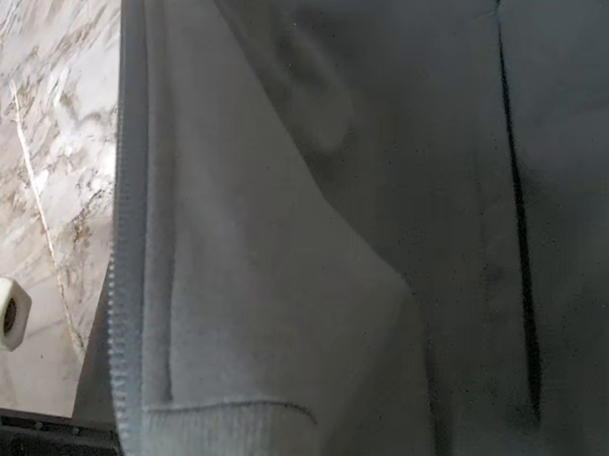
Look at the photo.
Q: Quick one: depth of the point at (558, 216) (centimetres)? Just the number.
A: 17.3
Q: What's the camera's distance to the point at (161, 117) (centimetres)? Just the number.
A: 12.4
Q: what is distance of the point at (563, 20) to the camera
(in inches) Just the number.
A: 7.4
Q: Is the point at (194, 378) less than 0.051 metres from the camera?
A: no
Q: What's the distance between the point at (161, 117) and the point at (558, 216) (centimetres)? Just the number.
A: 11.8
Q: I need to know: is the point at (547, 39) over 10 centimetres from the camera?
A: yes
